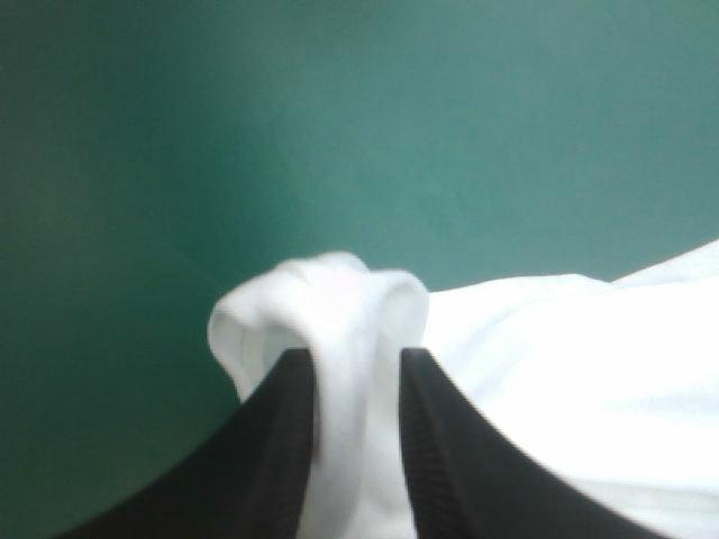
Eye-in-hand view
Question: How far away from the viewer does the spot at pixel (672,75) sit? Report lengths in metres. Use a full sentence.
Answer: From the lens, the spot at pixel (672,75) is about 0.246 m away.

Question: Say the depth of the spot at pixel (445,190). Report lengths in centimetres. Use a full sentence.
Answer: The z-distance from the camera to the spot at pixel (445,190) is 24.2 cm.

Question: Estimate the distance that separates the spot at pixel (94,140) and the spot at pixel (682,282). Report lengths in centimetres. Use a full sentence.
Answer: The Euclidean distance from the spot at pixel (94,140) to the spot at pixel (682,282) measures 25.9 cm.

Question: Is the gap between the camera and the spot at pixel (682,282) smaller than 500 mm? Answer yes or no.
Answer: Yes.

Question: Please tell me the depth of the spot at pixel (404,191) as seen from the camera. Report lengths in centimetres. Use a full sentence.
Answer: The spot at pixel (404,191) has a depth from the camera of 24.3 cm.

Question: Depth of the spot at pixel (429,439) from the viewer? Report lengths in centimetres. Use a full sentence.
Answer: From the viewpoint of this photo, the spot at pixel (429,439) is 8.5 cm away.

